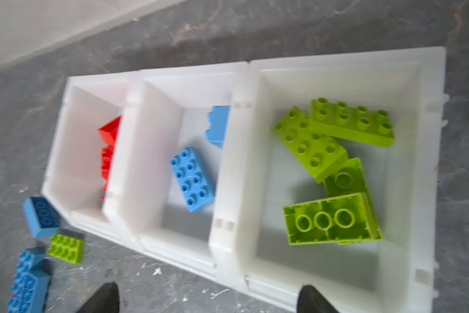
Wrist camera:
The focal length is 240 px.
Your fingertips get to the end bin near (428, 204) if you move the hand 12.2 cm right, 0.8 cm up and 4.3 cm forward.
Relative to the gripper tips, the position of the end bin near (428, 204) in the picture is higher.
